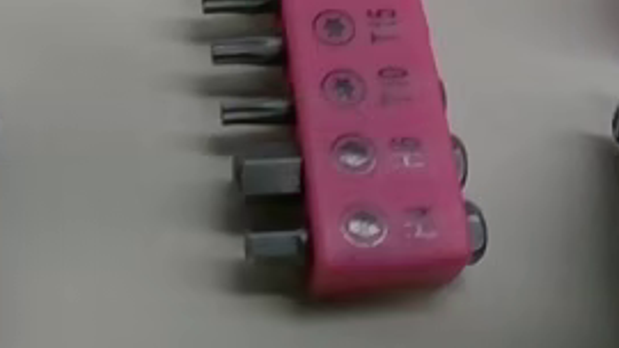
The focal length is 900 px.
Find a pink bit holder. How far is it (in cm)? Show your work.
Location: (370, 161)
Endpoints: (224, 113), (436, 74)
Apparent size = √((436 − 224)² + (113 − 74)²) = 216 px
Actual size ≈ 2.2 cm
Distance from the camera = focal length × actual size ÷ apparent size = 900 × 2.2 ÷ 216 = 9.2 cm
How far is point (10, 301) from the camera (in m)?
0.092
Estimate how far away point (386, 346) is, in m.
0.091
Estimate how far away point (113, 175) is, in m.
0.098
